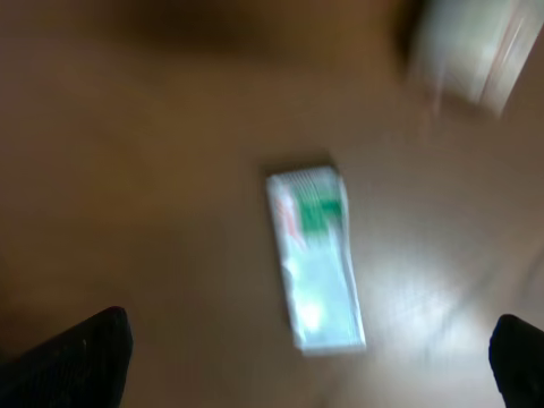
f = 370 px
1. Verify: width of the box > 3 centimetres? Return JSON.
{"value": true}
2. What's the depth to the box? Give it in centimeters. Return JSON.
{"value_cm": 28.0}
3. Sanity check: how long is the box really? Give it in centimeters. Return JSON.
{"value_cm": 15.6}
